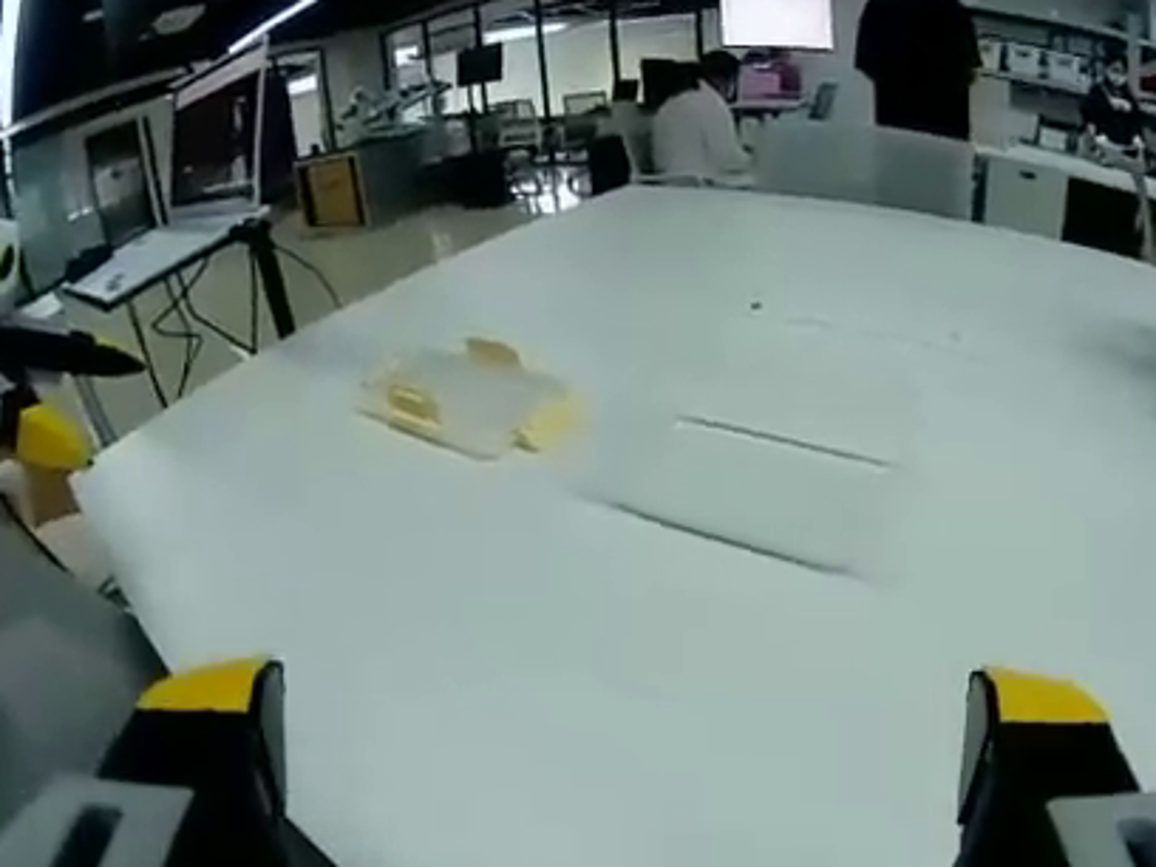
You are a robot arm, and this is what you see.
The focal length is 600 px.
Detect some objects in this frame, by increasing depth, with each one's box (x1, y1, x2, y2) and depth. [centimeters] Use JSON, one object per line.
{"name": "clear plastic container", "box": [360, 340, 578, 459], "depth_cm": 47.6}
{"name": "computer monitor", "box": [164, 45, 266, 221], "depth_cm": 67.2}
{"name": "gray plastic chair", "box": [756, 119, 975, 221], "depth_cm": 109.7}
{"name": "computer monitor", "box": [456, 42, 504, 88], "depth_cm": 434.8}

